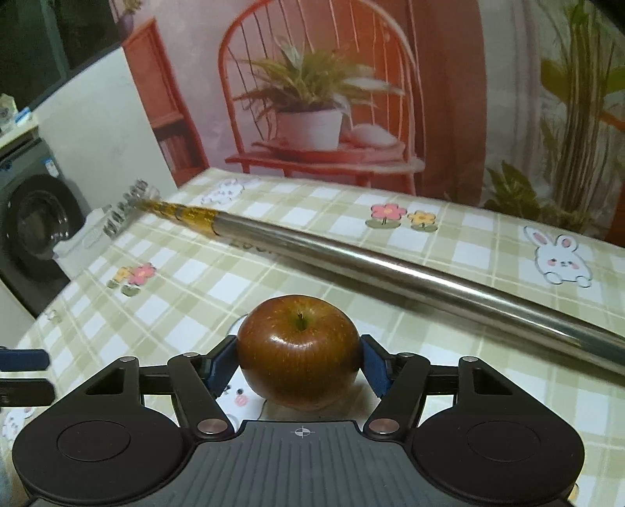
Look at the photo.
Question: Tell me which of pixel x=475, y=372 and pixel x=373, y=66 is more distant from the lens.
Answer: pixel x=373, y=66

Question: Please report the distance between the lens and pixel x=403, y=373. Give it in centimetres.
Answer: 8.3

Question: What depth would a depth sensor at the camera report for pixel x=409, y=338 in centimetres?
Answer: 19.6

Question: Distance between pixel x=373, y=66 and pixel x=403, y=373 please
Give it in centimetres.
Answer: 48.6

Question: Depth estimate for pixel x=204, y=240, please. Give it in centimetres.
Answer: 35.3

